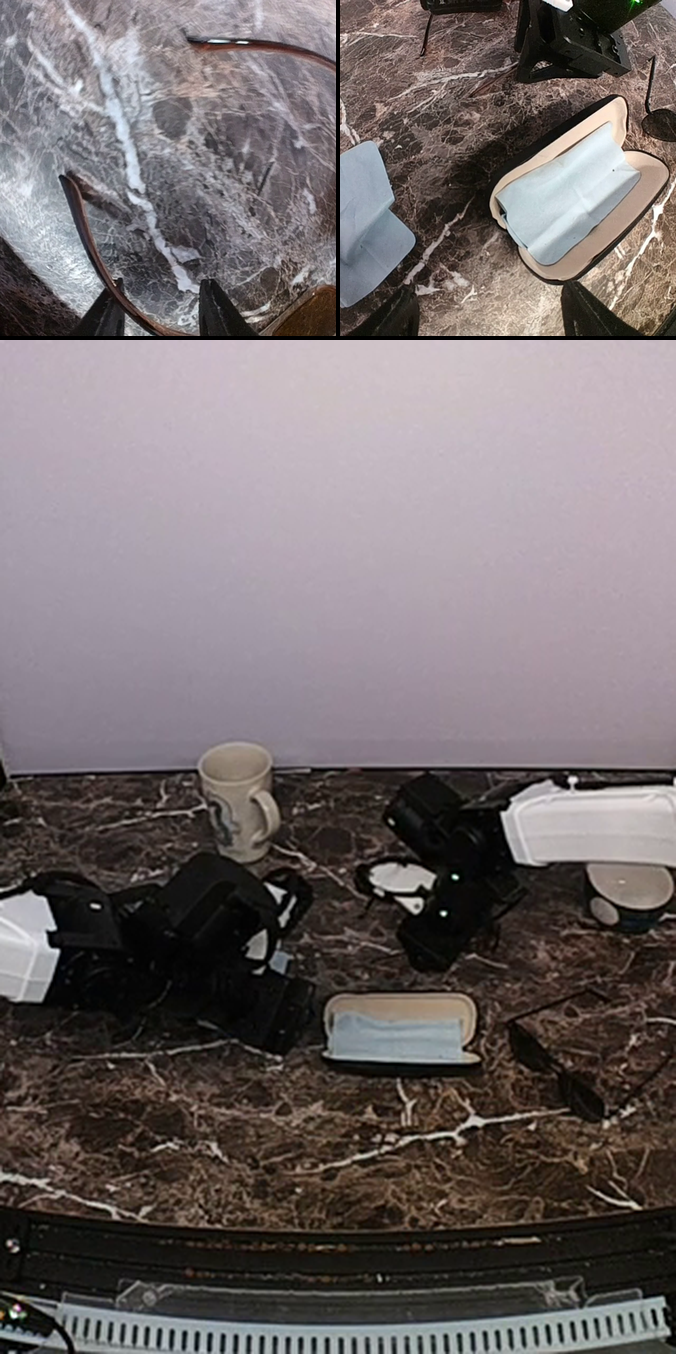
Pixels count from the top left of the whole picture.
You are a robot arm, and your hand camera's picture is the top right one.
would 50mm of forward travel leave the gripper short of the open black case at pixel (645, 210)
yes
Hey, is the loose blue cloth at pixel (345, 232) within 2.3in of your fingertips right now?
no
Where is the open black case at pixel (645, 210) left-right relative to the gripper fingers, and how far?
right by 123mm
